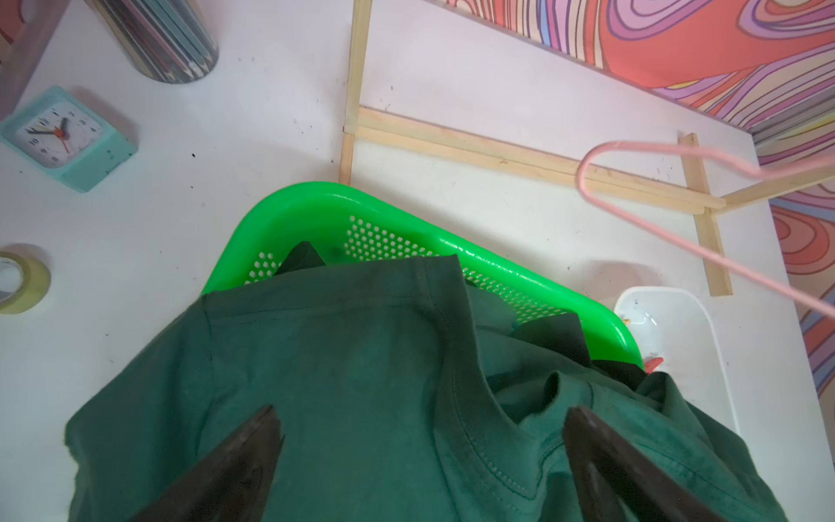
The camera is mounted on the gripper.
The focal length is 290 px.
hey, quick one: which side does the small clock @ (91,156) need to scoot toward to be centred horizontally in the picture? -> right
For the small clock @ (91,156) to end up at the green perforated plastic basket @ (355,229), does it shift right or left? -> right
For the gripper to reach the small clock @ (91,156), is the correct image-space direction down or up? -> up
